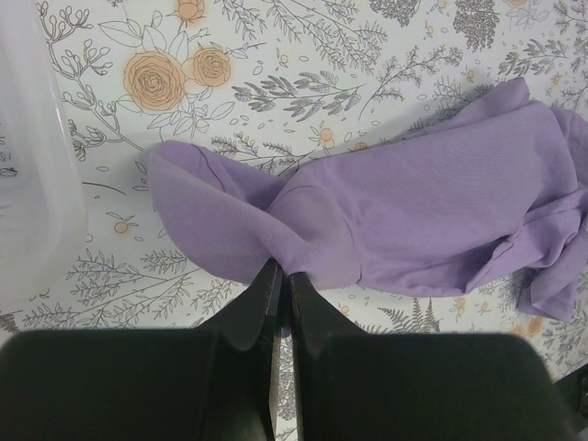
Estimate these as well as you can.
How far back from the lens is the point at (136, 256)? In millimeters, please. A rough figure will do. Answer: approximately 260 millimeters
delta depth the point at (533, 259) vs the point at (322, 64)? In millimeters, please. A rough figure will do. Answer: approximately 92 millimeters
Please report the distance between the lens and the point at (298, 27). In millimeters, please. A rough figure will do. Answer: approximately 273 millimeters
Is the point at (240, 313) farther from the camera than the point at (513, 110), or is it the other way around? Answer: the point at (513, 110)
